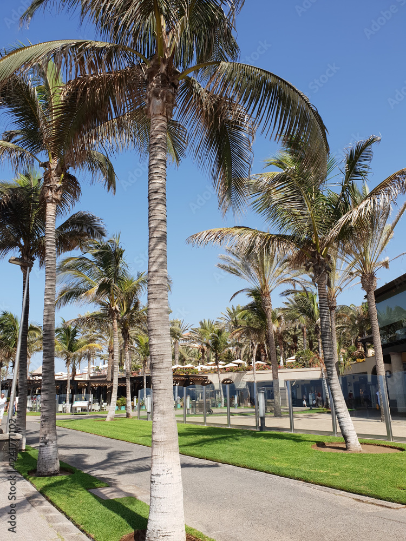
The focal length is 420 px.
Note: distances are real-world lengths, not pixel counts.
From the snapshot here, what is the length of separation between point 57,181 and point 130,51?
18.2 ft

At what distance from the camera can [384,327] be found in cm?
2584

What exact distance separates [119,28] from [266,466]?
9734 millimetres

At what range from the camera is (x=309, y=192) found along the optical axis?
43.2 ft

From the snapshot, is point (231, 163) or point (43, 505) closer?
point (43, 505)

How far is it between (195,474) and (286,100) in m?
8.30

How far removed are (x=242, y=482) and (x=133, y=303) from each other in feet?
67.5

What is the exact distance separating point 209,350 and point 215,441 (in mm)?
50596

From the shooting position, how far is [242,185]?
9.10 m

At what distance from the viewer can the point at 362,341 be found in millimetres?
30766

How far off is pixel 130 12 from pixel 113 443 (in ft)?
47.1

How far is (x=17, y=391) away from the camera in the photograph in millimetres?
50781

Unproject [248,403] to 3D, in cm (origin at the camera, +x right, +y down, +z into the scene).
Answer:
(213, 620, 1980)

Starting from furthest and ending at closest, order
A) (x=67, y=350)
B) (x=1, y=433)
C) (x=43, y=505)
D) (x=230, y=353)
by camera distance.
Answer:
(x=230, y=353) → (x=67, y=350) → (x=1, y=433) → (x=43, y=505)

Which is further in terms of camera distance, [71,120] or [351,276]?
[351,276]

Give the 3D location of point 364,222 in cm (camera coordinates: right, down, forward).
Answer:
(465, -139, 1221)

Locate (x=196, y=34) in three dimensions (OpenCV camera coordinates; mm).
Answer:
(-121, -4216, 7594)

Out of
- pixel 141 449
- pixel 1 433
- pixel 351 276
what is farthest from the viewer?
pixel 351 276

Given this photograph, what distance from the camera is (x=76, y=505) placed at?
7090 mm

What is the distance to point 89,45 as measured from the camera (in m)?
7.05

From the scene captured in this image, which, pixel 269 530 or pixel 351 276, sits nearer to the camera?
pixel 269 530

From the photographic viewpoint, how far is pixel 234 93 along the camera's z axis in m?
7.59

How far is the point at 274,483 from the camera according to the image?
873 centimetres
